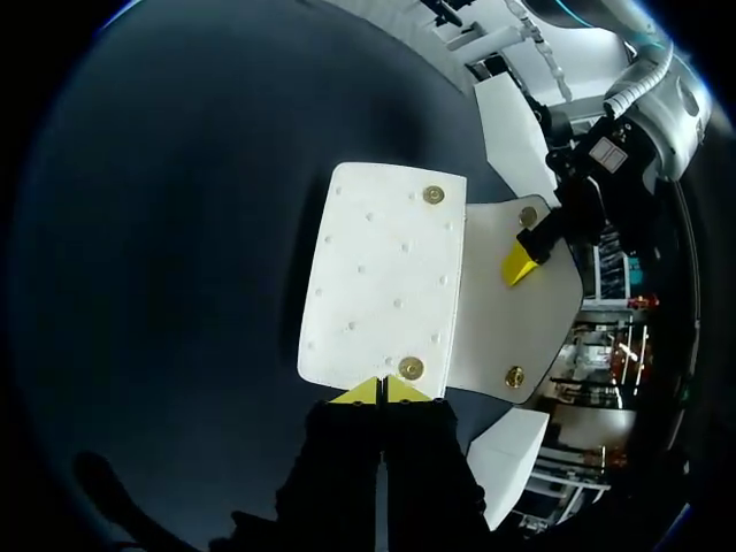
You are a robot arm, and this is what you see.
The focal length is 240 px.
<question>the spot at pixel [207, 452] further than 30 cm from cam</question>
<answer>no</answer>
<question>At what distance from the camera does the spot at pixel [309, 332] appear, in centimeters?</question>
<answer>18.9 cm</answer>
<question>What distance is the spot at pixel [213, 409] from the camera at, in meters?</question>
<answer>0.169 m</answer>
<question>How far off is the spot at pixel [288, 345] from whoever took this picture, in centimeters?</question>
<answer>22.7 cm</answer>
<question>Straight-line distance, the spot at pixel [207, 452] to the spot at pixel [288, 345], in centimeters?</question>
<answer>15.5 cm</answer>
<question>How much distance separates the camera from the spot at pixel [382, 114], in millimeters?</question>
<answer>314 mm</answer>
